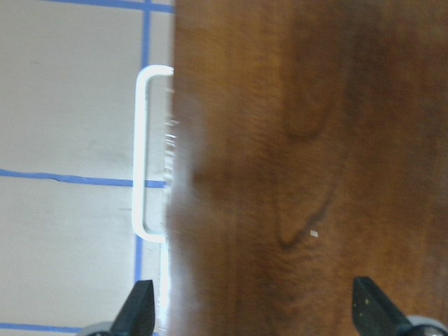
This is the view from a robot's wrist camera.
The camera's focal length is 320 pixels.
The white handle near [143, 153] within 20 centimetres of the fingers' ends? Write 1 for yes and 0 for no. 0
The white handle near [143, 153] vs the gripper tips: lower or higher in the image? higher
